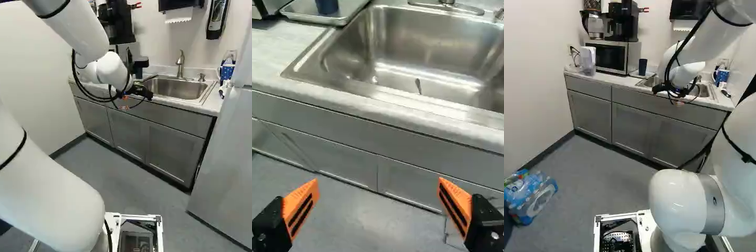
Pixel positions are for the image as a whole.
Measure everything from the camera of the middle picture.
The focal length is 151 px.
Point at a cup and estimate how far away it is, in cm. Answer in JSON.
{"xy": [325, 3], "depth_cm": 45.4}
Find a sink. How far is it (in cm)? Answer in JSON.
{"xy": [440, 61], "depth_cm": 59.5}
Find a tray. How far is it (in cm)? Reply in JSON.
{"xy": [300, 13], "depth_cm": 45.0}
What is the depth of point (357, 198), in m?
1.00
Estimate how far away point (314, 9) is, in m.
0.49
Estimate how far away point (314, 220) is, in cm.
93.5
